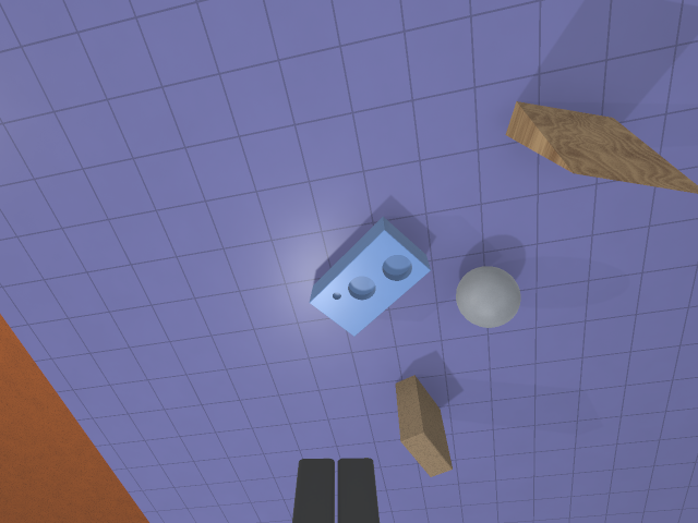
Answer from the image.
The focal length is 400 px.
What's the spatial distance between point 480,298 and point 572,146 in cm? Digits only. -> 14.1
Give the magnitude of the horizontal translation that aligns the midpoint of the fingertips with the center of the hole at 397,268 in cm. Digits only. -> 7.1
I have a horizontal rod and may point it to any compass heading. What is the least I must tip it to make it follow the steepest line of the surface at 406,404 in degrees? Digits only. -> 90
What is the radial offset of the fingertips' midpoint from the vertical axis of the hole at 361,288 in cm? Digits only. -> 8.2
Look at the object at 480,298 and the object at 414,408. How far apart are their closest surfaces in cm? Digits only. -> 10.7
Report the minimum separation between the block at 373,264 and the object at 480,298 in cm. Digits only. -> 3.4
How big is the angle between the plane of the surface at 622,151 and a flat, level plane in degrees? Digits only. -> 78
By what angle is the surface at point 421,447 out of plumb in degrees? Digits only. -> 90
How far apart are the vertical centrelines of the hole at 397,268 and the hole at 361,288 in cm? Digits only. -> 3.8
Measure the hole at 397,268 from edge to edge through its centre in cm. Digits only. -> 2.7
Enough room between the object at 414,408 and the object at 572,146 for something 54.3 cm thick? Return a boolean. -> False
